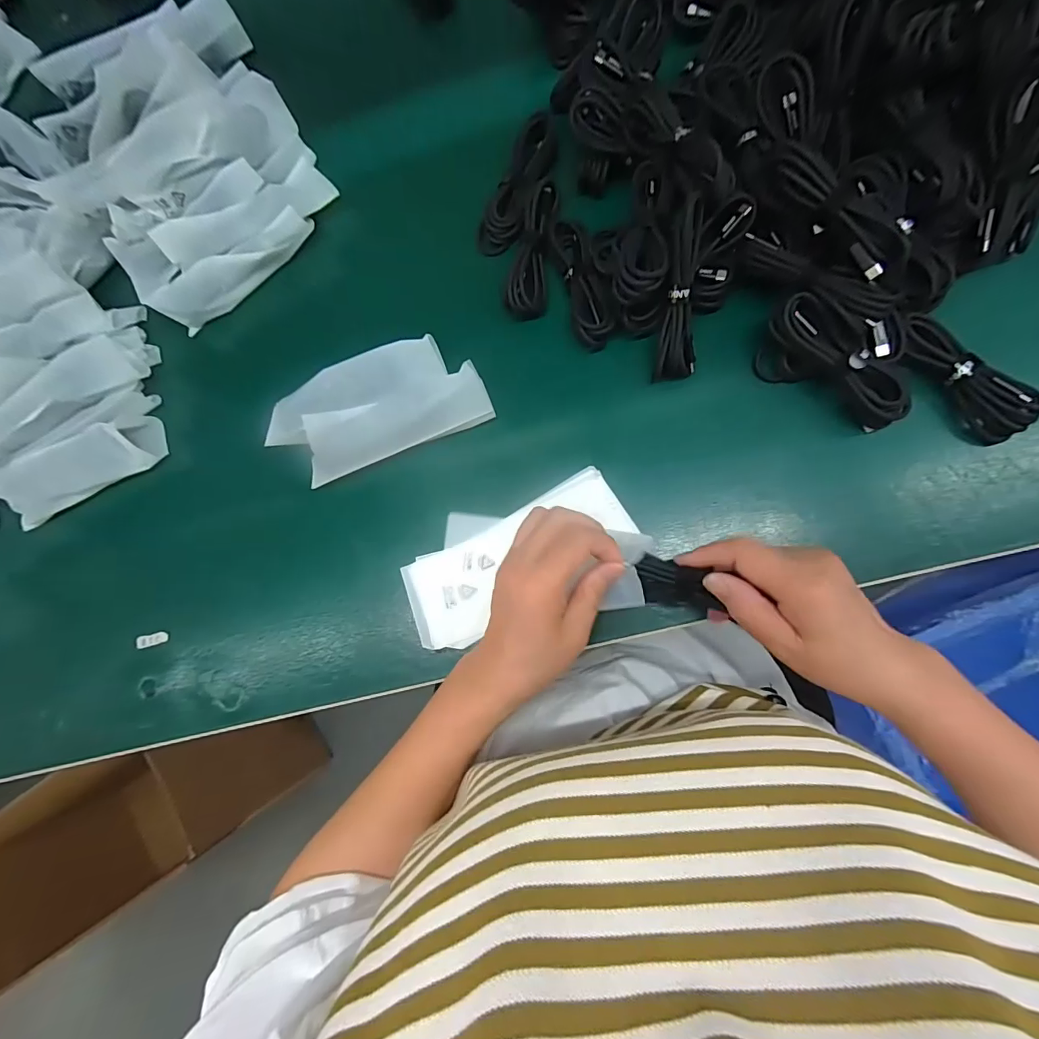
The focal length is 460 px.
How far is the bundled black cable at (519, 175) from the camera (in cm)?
39.0
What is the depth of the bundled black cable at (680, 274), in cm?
32.4
